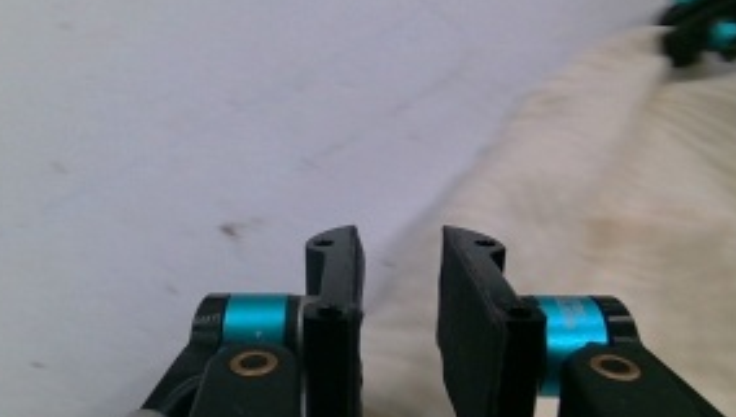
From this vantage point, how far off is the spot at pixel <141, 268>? Its depth is about 6.3 inches.
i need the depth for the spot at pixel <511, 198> Looks like 7.9 inches.
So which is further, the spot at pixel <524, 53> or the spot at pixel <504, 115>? The spot at pixel <524, 53> lies farther out.
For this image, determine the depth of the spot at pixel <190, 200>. 7.1 inches or so.
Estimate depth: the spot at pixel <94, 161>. Roughly 7.1 inches.
